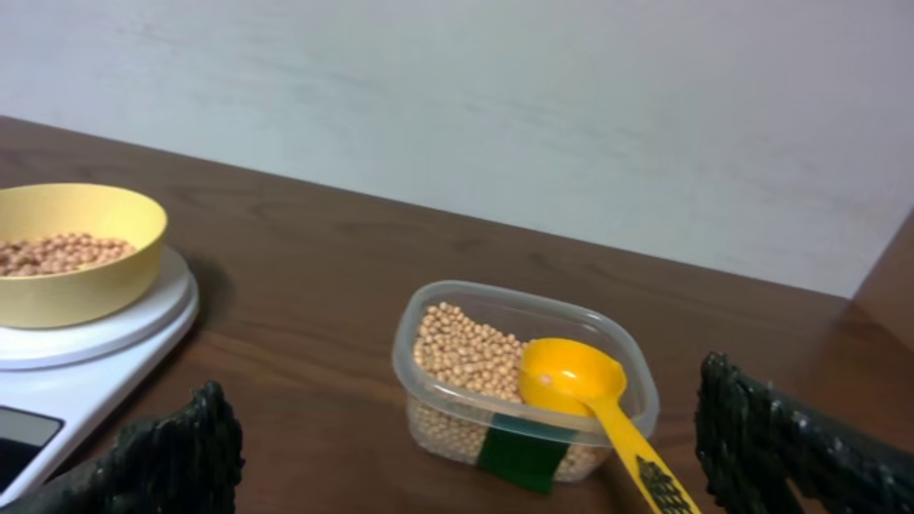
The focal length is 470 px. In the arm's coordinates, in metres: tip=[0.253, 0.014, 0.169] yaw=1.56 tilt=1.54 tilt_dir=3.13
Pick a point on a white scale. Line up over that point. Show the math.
White scale: at (72, 366)
Where the gripper would land: below the picture
Offset right in the picture ≈ -0.196 m
Offset up in the picture ≈ 0.139 m
Picture right, in the arm's axes = (cos(yaw), sin(yaw)) = (cos(1.56), sin(1.56)) = (0.011, 1.000)
Picture up, in the arm's axes = (-sin(yaw), cos(yaw)) = (-1.000, 0.011)
Move = offset right × picture right + offset up × picture up = -0.196 × (0.011, 1.000) + 0.139 × (-1.000, 0.011) = (-0.141, -0.194) m
Goal = tip + move = (0.253, 0.014) + (-0.141, -0.194) = (0.112, -0.180) m
Distance to move = √((-0.141)² + (-0.194)²) = 0.240 m
Already lined up (within 0.02 m)? 0.240 ≥ 0.02, so no
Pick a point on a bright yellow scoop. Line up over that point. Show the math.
Bright yellow scoop: at (573, 377)
Where the gripper would land: below the picture
Offset right in the picture ≈ 0.098 m
Offset up in the picture ≈ 0.156 m
Picture right, in the arm's axes = (cos(yaw), sin(yaw)) = (cos(1.56), sin(1.56)) = (0.011, 1.000)
Picture up, in the arm's axes = (-sin(yaw), cos(yaw)) = (-1.000, 0.011)
Move = offset right × picture right + offset up × picture up = 0.098 × (0.011, 1.000) + 0.156 × (-1.000, 0.011) = (-0.155, 0.100) m
Goal = tip + move = (0.253, 0.014) + (-0.155, 0.100) = (0.098, 0.114) m
Distance to move = √((-0.155)² + 0.100²) = 0.184 m
Already lined up (within 0.02 m)? 0.184 ≥ 0.02, so no
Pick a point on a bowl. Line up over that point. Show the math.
Bowl: at (67, 299)
Where the gripper would land: below the picture
Offset right in the picture ≈ -0.197 m
Offset up in the picture ≈ 0.145 m
Picture right, in the arm's axes = (cos(yaw), sin(yaw)) = (cos(1.56), sin(1.56)) = (0.011, 1.000)
Picture up, in the arm's axes = (-sin(yaw), cos(yaw)) = (-1.000, 0.011)
Move = offset right × picture right + offset up × picture up = -0.197 × (0.011, 1.000) + 0.145 × (-1.000, 0.011) = (-0.147, -0.195) m
Goal = tip + move = (0.253, 0.014) + (-0.147, -0.195) = (0.106, -0.181) m
Distance to move = √((-0.147)² + (-0.195)²) = 0.244 m
Already lined up (within 0.02 m)? 0.244 ≥ 0.02, so no
